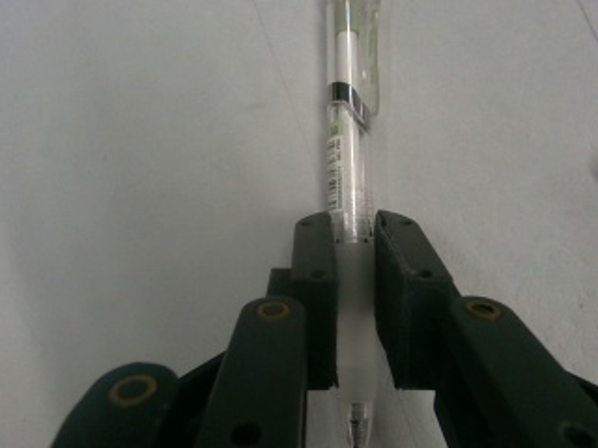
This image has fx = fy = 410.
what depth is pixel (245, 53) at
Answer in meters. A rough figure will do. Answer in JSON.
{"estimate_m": 0.12}
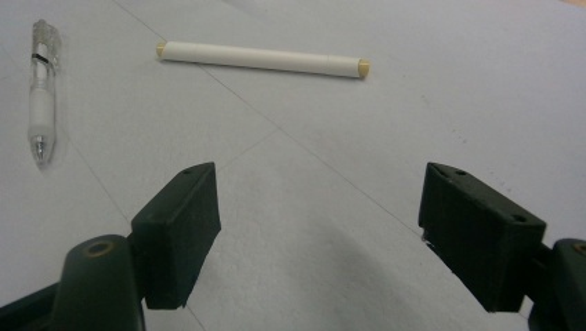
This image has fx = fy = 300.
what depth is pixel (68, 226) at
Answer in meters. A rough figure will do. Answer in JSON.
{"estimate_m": 0.14}
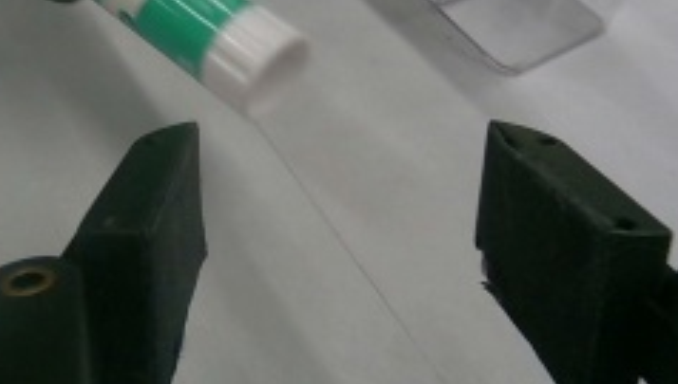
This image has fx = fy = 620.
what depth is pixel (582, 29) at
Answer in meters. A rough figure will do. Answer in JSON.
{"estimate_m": 0.24}
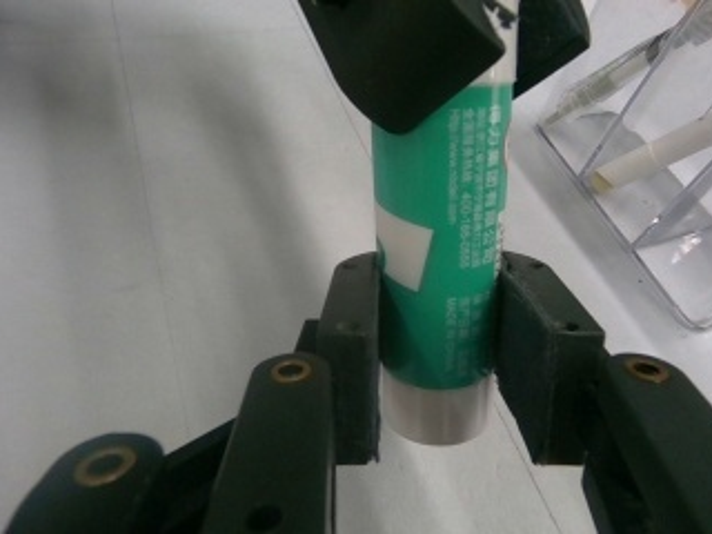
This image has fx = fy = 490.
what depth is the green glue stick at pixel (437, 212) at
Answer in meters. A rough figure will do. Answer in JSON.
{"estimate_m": 0.08}
